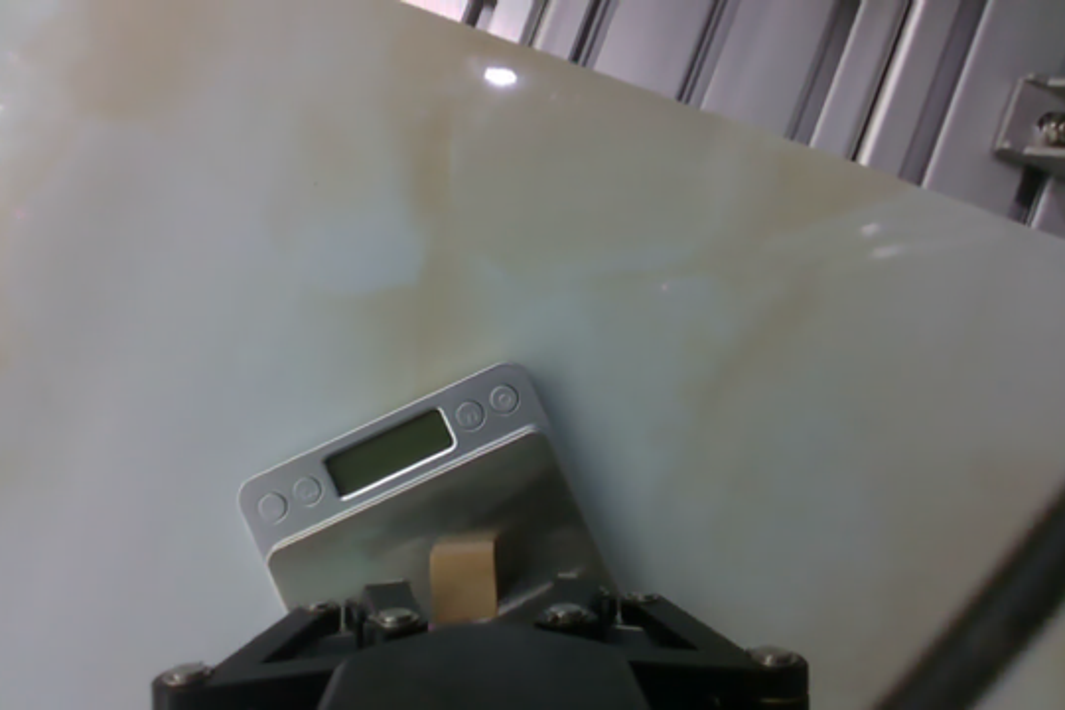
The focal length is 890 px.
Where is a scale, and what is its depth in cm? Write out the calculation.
Position in the image: (444, 472)
Opposite edges: (276, 586), (562, 471)
Size in pixels = √((562 - 276)² + (586 - 471)²) = 308 px
Physical size ≈ 9.9 cm
Depth = focal length × physical size / size in pixels = 890 × 9.9 / 308 = 28.6 cm
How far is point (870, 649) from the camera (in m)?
0.30
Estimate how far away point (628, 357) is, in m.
0.30
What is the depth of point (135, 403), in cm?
30.6
